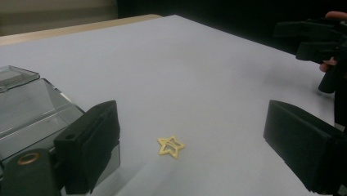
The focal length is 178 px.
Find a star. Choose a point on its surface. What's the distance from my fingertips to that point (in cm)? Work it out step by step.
Where the fingertips would meet: pixel (188, 109), depth ~ 11.4 cm
Star: pixel (170, 146), depth ~ 19.3 cm
Ahead = object depth - fingertip depth = 19.3 - 11.4 = 7.9 cm
Right of the fingertips ~ -1.3 cm
Down from the fingertips ~ 4.5 cm
Straight-line distance = sqrt(ahead**2 + right**2 + down**2) = sqrt(7.9**2 + (-1.3)**2 + 4.5**2) = 9.2 cm
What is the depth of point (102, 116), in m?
0.076
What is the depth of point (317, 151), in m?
0.063
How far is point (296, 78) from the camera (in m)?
0.366
